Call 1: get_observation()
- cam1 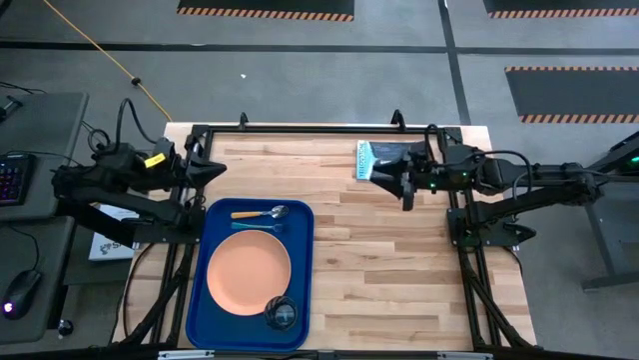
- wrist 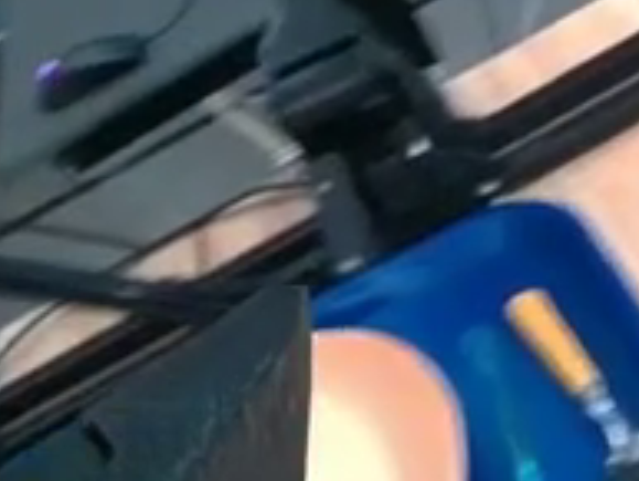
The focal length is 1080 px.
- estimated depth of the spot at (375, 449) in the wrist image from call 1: 59.4 centimeters
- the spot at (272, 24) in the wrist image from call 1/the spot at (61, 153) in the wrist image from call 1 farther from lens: the spot at (61, 153) in the wrist image from call 1
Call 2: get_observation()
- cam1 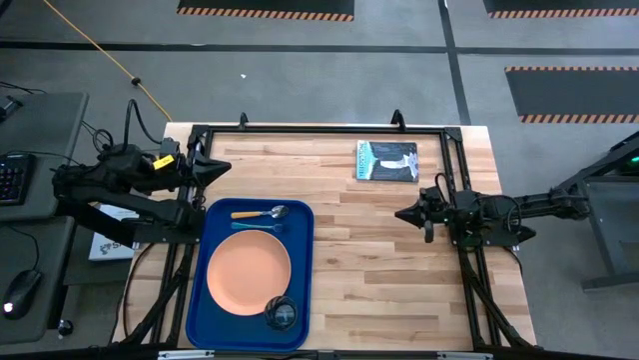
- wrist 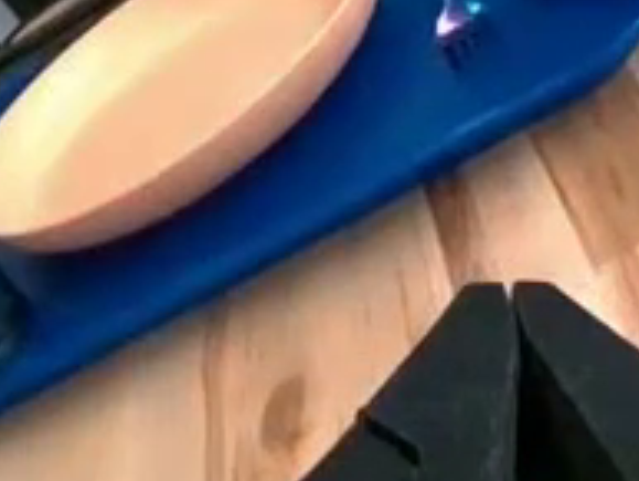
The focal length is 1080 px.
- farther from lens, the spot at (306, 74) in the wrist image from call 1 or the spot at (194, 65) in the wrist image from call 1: the spot at (194, 65) in the wrist image from call 1
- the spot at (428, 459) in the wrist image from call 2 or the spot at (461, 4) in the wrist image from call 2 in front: the spot at (428, 459) in the wrist image from call 2
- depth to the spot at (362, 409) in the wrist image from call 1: 61.7 centimeters
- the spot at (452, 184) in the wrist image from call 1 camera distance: 72.4 centimeters
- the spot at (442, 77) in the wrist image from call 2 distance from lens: 45.5 centimeters
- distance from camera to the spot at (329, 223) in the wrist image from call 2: 39.8 centimeters
